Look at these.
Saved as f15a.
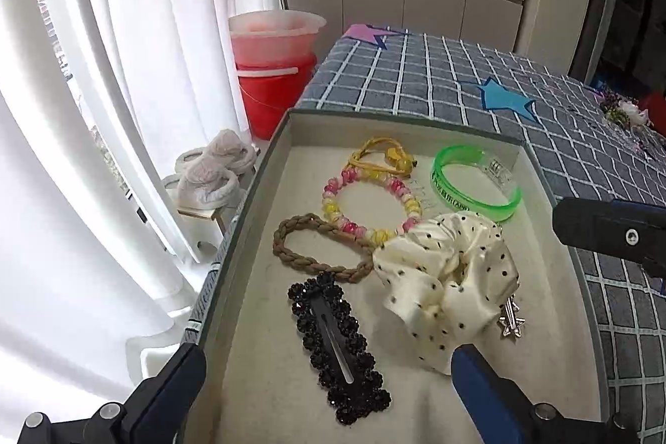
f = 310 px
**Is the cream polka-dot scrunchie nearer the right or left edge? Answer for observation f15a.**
right

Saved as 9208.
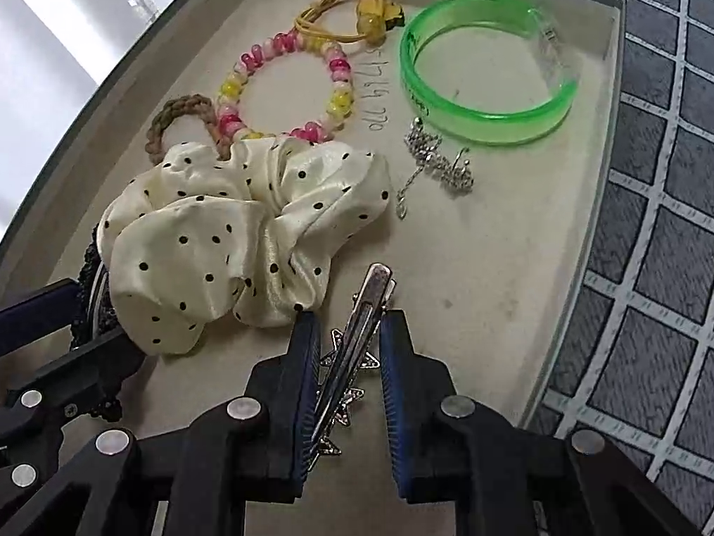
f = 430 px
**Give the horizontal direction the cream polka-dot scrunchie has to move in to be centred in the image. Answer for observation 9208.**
right

